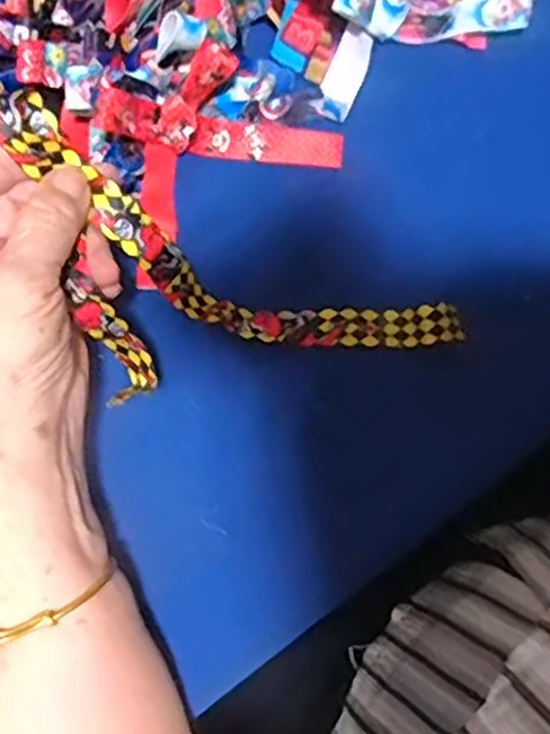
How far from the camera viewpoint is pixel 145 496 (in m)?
0.381

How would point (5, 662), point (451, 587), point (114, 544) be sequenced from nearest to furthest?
point (5, 662) < point (114, 544) < point (451, 587)

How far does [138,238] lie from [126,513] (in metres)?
0.138

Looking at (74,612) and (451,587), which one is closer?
(74,612)

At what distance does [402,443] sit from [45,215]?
21.0 cm

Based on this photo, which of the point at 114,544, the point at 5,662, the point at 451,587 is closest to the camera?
the point at 5,662

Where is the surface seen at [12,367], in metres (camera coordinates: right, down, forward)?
(-0.103, 0.000, 0.291)

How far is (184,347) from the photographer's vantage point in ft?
1.292

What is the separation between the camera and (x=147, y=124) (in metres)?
0.406

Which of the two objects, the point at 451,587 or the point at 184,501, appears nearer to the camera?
the point at 184,501

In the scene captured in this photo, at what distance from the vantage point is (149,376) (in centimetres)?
35.9

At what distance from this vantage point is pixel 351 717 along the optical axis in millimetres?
409

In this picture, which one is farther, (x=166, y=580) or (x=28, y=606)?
(x=166, y=580)

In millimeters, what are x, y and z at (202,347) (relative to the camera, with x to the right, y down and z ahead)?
(-38, -10, 395)

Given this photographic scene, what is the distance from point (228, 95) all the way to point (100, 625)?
11.58 inches

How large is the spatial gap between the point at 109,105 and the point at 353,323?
6.57 inches

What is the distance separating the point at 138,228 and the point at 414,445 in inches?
7.03

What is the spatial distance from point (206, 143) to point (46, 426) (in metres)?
0.205

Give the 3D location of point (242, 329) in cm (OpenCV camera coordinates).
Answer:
(-1.7, -1.9, 39.8)

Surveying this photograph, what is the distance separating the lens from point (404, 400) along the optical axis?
15.74 inches

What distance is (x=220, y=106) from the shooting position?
0.434 m

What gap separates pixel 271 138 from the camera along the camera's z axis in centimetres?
43.3

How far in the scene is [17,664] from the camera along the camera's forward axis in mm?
288
